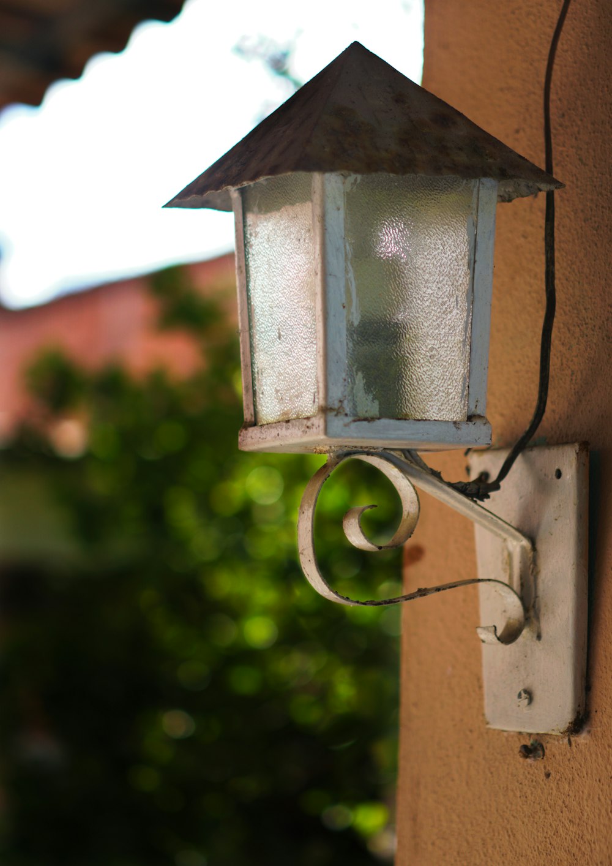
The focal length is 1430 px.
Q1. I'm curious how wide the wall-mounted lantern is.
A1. 185 millimeters.

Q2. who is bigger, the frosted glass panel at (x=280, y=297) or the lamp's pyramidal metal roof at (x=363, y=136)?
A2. The lamp's pyramidal metal roof.

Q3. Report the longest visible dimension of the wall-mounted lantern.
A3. 358 millimeters.

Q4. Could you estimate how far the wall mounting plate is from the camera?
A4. 808 millimeters.

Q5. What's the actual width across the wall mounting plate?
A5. 61 millimeters.

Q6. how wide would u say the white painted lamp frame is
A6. 138 millimeters.

